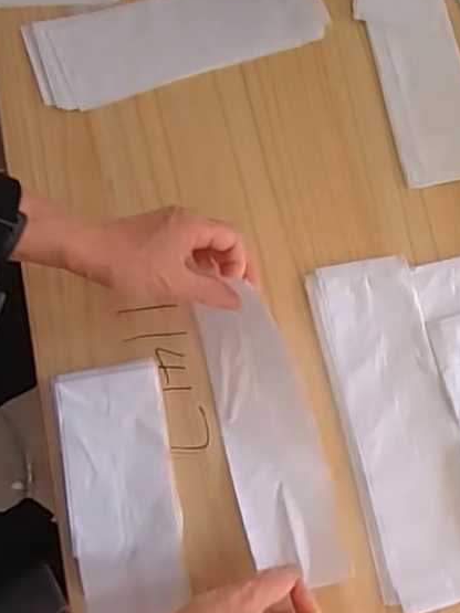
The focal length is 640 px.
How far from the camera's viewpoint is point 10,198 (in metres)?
0.394

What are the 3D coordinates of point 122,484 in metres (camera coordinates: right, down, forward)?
(-0.079, 0.130, 0.493)

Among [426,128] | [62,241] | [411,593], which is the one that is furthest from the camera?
[426,128]

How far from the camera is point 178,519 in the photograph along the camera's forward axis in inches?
19.26

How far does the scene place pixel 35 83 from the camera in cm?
55.4

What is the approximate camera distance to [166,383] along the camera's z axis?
0.515 metres

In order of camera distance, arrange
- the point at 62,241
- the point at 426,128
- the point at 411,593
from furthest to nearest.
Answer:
the point at 426,128, the point at 411,593, the point at 62,241

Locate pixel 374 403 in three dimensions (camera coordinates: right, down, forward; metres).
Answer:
(0.115, 0.076, 0.515)

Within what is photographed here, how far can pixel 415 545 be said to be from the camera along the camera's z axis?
0.490 metres

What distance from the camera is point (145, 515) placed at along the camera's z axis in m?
0.487

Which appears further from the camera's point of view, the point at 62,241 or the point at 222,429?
the point at 222,429

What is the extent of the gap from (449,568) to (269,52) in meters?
0.449

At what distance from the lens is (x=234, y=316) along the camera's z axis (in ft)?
1.569

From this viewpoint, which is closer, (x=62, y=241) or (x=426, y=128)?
(x=62, y=241)

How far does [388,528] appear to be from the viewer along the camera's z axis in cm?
49.4

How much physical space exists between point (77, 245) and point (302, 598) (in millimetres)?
284

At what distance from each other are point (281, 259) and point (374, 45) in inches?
8.57

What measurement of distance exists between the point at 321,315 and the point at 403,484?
14.4 cm

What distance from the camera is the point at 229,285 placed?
45.9cm

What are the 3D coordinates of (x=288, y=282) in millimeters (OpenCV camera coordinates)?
(49, -21, 532)

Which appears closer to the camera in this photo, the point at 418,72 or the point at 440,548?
the point at 440,548

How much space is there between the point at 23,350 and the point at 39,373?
0.120 metres

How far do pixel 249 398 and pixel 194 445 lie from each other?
0.183 ft
